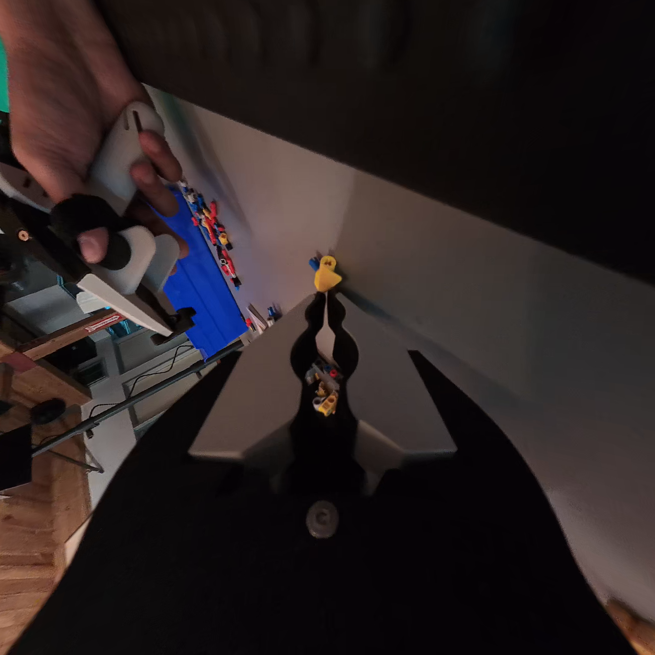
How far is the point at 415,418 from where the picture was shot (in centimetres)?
7.3

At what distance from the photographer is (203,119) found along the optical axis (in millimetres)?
182

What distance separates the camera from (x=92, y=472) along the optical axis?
12.430 feet

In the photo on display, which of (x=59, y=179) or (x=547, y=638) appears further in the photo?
(x=59, y=179)

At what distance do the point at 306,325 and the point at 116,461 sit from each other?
5.14m

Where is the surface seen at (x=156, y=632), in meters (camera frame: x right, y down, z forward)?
(-0.024, 0.042, 0.038)

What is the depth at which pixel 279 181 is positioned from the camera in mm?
138

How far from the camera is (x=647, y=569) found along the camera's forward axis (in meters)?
0.07

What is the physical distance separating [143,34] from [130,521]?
0.667 ft

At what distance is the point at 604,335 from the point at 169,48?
182mm

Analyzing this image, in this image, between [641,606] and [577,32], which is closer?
[577,32]

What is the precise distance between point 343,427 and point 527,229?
63 mm

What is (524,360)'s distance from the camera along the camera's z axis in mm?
75

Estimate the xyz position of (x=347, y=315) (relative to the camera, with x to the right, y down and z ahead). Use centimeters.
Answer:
(0.8, -0.5, 11.4)

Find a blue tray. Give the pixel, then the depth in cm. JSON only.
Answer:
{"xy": [202, 283], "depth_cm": 46.6}

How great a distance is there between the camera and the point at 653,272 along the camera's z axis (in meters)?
0.04

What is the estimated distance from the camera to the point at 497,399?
9.0 cm
